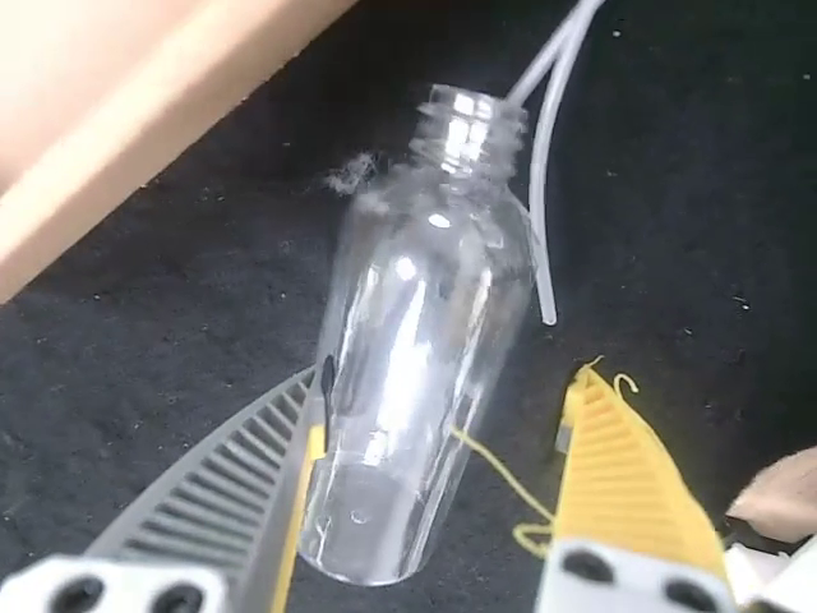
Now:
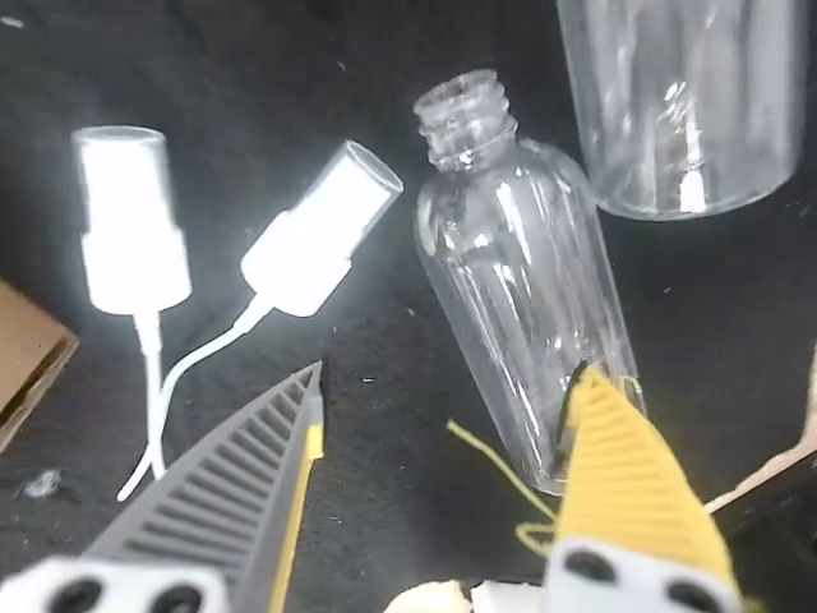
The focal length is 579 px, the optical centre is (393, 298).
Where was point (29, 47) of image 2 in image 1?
out of view
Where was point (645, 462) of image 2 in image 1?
on the gripper
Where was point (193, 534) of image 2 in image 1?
on the gripper
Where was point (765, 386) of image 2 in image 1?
out of view
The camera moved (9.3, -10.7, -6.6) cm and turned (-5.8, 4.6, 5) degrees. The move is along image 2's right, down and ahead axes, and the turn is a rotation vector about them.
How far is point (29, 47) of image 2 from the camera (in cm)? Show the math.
In image 1: out of view, so can't triangulate
Depth by eye ≈ 14.0 cm
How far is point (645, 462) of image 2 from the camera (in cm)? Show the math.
In image 1: it moves with the camera, so can't triangulate
Depth by eye ≈ 9.8 cm
